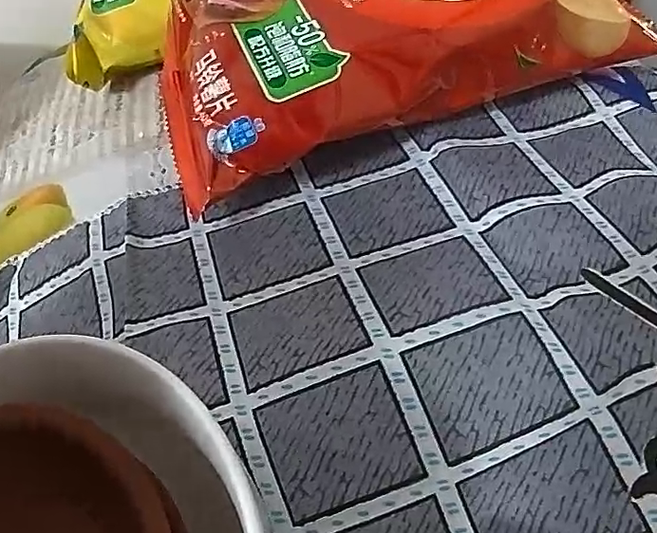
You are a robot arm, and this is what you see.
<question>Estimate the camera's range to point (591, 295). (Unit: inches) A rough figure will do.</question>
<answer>6 inches.</answer>
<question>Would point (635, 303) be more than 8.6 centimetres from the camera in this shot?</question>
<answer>Yes.</answer>
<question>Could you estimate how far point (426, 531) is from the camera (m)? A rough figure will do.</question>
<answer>0.12 metres.</answer>
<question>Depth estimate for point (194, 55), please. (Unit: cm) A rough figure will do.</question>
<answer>21 centimetres.</answer>
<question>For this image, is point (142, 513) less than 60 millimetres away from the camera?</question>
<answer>No.</answer>
